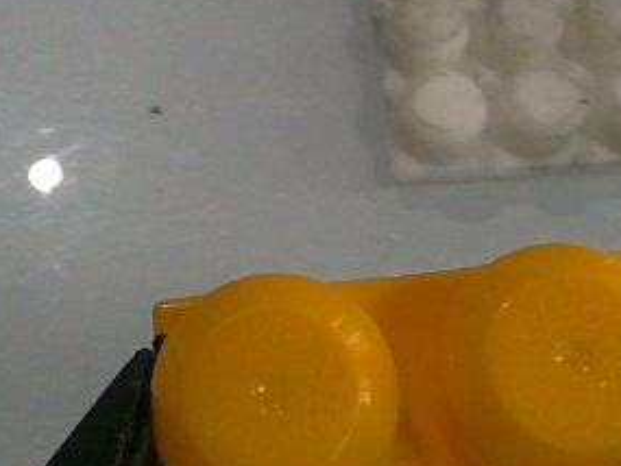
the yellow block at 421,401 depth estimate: 9.7 cm
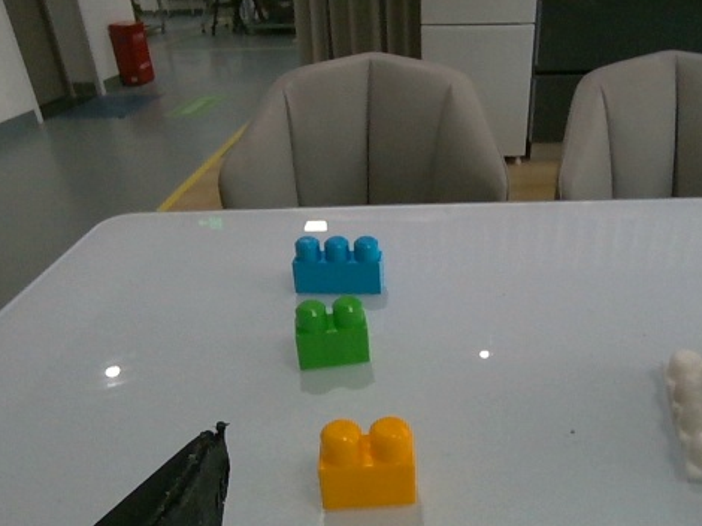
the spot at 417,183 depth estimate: 105.2 cm
